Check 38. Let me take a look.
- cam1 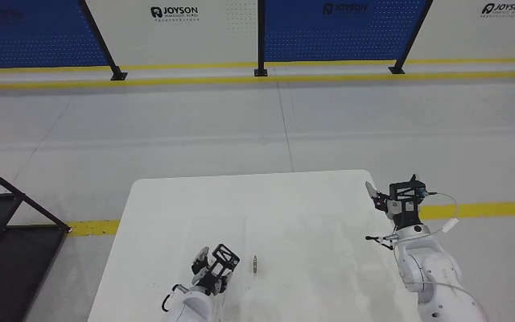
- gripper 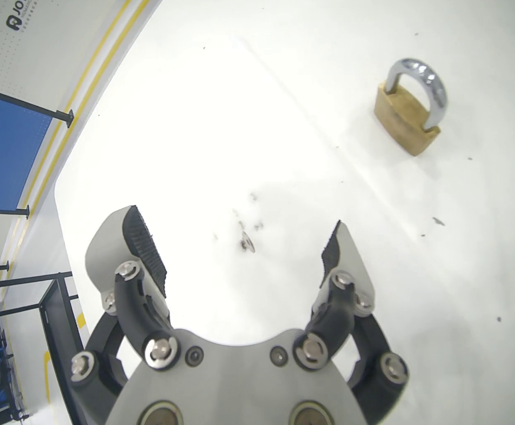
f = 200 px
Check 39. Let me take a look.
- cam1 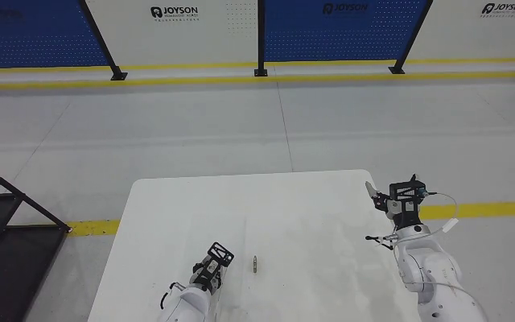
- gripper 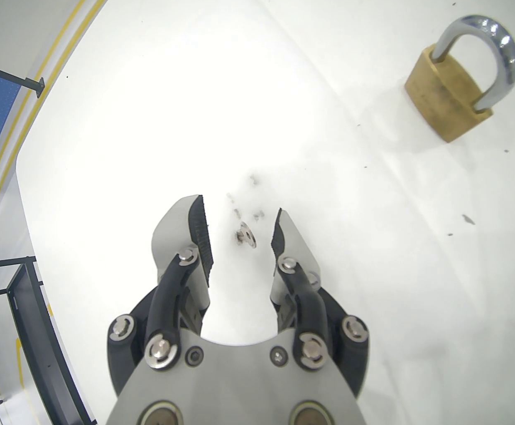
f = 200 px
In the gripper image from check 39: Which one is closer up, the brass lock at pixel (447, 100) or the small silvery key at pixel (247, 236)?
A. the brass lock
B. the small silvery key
A

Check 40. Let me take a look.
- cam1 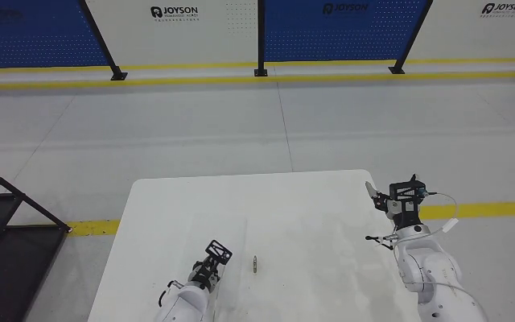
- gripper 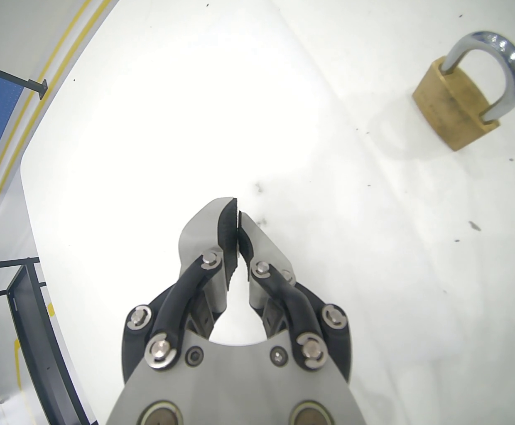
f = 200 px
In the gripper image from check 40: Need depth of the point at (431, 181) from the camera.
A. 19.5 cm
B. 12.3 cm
B

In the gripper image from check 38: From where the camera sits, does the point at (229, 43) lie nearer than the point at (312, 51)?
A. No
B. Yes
A

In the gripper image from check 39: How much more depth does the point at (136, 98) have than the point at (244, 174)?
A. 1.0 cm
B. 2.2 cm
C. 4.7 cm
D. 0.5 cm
C

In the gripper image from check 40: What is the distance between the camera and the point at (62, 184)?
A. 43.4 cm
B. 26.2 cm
B

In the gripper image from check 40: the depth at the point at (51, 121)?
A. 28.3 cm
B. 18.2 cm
A

